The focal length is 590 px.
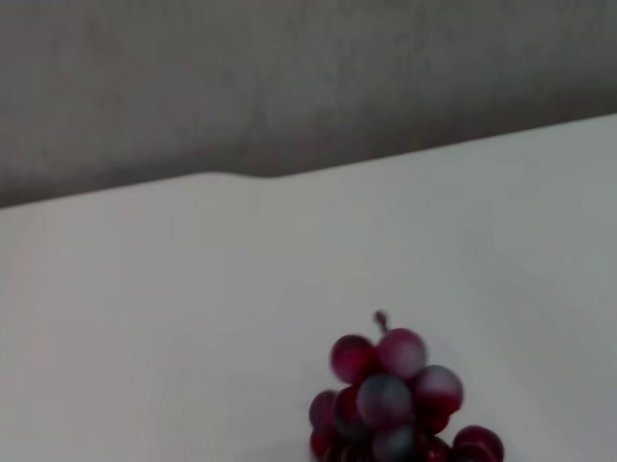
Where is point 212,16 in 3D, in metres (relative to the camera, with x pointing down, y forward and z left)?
(-0.131, 0.357, 0.054)

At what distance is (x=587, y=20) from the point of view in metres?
0.423

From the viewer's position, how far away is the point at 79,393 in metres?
0.274

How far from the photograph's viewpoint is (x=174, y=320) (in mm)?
307

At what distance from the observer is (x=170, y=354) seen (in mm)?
290

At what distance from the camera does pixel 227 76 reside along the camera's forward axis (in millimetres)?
381

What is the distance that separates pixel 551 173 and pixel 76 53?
315 millimetres

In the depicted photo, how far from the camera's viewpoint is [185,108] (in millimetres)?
388

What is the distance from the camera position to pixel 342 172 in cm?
40.9

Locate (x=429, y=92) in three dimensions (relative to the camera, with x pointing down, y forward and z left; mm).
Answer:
(-101, 424, -91)

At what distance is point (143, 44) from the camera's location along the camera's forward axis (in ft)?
1.176

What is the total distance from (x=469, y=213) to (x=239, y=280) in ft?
0.498

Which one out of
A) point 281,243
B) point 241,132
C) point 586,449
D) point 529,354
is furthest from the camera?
point 241,132

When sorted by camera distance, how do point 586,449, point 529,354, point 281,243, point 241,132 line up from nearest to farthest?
point 586,449, point 529,354, point 281,243, point 241,132

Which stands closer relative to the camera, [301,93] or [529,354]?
[529,354]

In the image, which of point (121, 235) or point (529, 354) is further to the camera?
point (121, 235)

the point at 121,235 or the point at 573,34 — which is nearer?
the point at 121,235

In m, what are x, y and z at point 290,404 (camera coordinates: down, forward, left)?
(0.077, 0.266, 0.005)

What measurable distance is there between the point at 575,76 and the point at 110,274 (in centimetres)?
36.6

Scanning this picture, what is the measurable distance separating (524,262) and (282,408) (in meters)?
0.165

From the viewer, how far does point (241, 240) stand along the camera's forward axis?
356 millimetres

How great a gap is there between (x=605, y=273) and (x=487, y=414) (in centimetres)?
12.4

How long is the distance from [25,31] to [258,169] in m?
0.170
